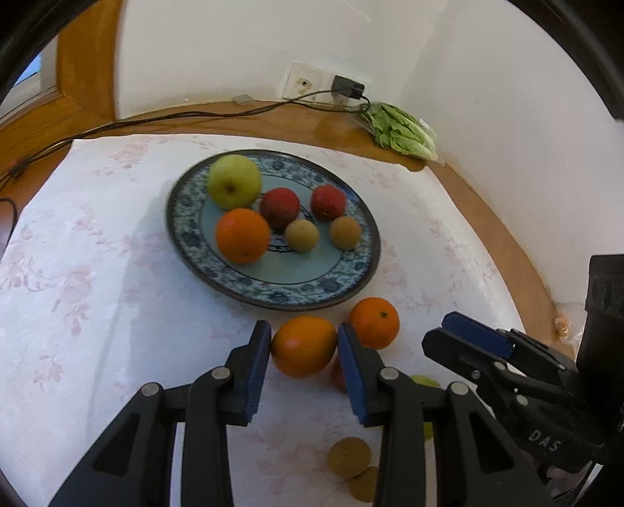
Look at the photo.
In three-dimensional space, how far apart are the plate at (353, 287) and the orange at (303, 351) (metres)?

approximately 0.070 metres

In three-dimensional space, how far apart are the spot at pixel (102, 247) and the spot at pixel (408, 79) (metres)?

approximately 0.833 metres

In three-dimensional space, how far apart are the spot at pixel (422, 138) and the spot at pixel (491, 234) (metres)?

approximately 0.253 metres

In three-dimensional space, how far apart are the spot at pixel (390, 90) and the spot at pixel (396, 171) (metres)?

approximately 0.436 metres

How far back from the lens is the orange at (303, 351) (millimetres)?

approximately 109 millimetres

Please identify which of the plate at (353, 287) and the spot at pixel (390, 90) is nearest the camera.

the plate at (353, 287)

